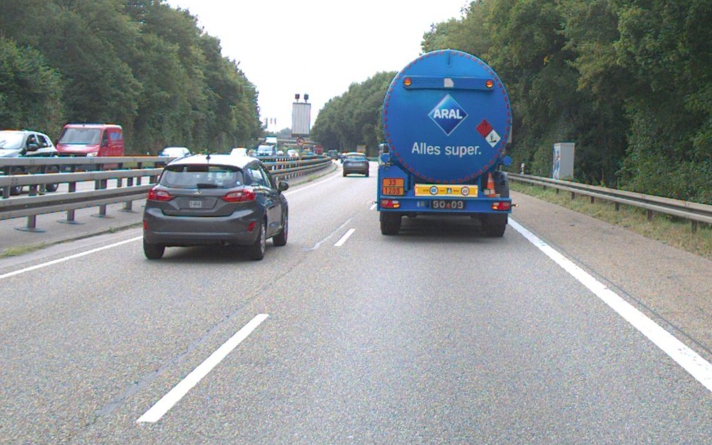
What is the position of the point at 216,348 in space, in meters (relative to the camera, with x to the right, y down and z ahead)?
(-1.10, 0.95, 8.46)

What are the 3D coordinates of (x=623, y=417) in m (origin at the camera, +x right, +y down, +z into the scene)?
(1.60, 1.12, 6.15)

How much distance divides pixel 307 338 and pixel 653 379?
2979 mm

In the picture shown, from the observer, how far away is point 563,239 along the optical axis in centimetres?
1985

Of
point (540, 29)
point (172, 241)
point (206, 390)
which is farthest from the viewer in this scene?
point (540, 29)

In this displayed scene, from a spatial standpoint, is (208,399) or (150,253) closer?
(208,399)

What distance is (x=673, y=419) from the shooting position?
19.9 feet

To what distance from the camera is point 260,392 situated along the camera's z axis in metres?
6.76

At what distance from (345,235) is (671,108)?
1712 cm

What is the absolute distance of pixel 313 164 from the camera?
74761 millimetres

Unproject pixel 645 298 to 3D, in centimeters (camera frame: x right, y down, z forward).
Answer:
(325, 82, 1142)

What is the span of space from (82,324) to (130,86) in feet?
235

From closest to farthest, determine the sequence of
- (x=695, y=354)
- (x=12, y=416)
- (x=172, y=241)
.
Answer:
1. (x=12, y=416)
2. (x=695, y=354)
3. (x=172, y=241)

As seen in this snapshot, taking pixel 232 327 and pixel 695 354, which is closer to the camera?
pixel 695 354

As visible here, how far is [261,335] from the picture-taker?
914 centimetres

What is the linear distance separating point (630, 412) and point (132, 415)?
9.73 ft

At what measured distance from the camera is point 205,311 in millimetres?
10265

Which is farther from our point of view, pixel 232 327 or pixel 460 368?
pixel 232 327

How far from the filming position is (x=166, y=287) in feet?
39.6

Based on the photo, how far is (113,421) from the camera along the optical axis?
20.2 ft

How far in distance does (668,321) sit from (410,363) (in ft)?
10.8

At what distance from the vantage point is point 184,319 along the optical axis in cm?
984

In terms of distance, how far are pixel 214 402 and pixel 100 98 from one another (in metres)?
74.9
